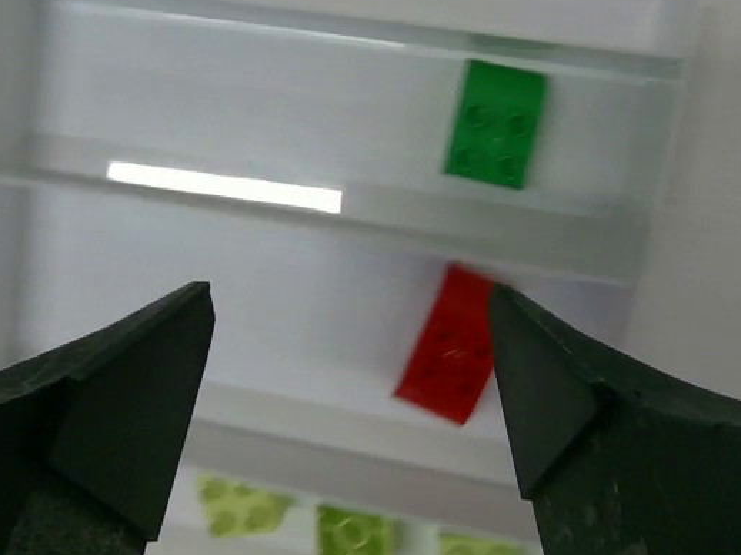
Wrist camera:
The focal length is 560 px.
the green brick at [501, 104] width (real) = 31 mm.
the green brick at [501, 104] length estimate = 44 mm.
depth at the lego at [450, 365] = 221 mm.
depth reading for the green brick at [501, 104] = 209 mm.
